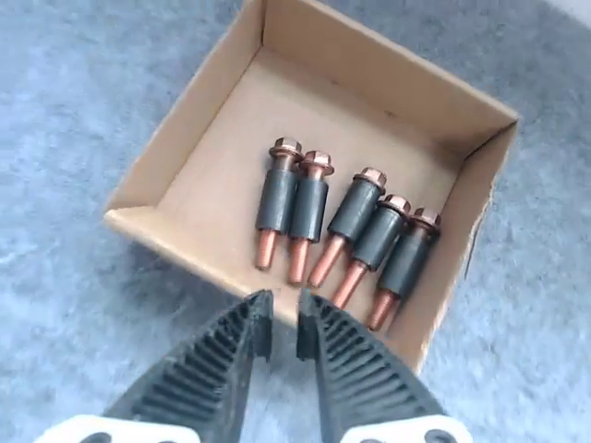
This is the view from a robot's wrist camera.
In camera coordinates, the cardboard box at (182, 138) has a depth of 21.8 centimeters.
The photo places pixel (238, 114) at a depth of 25.0 centimeters.
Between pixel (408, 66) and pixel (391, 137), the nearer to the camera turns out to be pixel (408, 66).
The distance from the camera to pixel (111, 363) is 21.4 centimeters.
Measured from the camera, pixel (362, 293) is 23.7 centimeters away.
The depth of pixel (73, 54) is 24.6 centimeters.
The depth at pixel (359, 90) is 25.7 centimeters.
